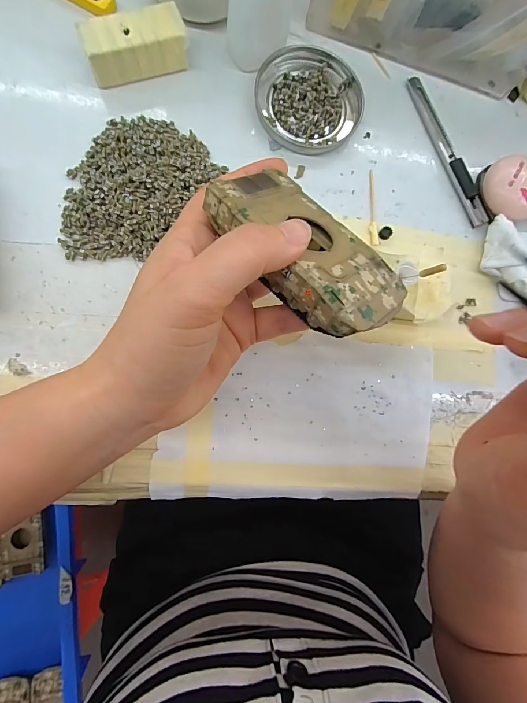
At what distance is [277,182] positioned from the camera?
0.565 feet

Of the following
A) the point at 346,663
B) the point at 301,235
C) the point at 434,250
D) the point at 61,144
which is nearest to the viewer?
the point at 301,235

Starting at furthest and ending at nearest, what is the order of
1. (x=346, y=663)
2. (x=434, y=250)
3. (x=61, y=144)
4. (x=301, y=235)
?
(x=434, y=250), (x=61, y=144), (x=346, y=663), (x=301, y=235)

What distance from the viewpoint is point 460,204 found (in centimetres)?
26.8

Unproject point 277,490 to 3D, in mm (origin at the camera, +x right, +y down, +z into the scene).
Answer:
(9, 93, 229)

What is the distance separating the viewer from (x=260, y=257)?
0.126 m

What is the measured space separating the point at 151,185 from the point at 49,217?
0.227 feet

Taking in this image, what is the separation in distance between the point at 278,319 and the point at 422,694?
225mm

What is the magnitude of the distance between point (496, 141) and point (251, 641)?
1.362ft

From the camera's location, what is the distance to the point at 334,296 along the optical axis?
0.454ft

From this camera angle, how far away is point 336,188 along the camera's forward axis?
0.843ft

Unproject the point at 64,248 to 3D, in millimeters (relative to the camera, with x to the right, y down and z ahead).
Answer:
(-130, -67, 224)

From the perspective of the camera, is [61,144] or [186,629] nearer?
[61,144]

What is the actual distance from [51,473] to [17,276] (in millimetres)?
139

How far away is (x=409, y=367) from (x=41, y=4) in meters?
0.357

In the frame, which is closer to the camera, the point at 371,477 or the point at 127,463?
the point at 127,463

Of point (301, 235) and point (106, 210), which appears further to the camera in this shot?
point (106, 210)

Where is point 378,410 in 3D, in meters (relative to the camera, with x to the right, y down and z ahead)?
(0.081, 0.041, 0.243)

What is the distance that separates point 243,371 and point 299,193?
11.4 centimetres

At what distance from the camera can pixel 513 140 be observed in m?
0.285

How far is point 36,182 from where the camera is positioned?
226 mm

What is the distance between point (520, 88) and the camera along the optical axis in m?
0.283

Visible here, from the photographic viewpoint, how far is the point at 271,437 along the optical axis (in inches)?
9.08
